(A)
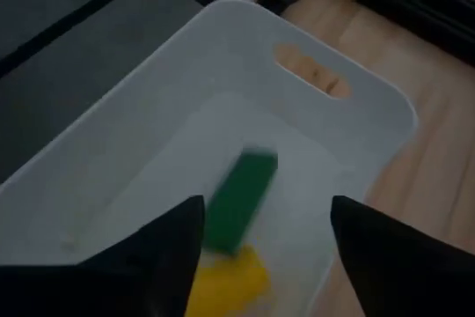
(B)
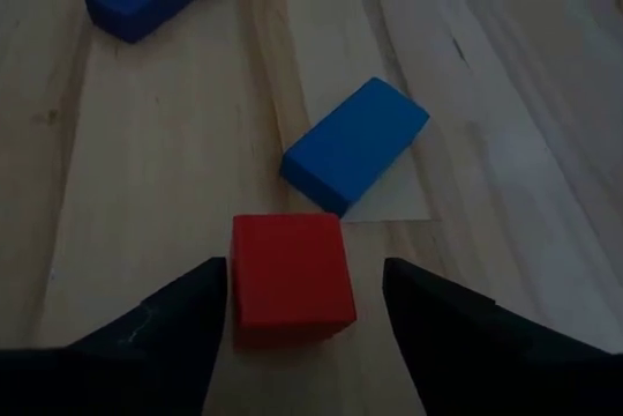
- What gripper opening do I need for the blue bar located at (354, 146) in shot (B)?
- About 0.03 m across.
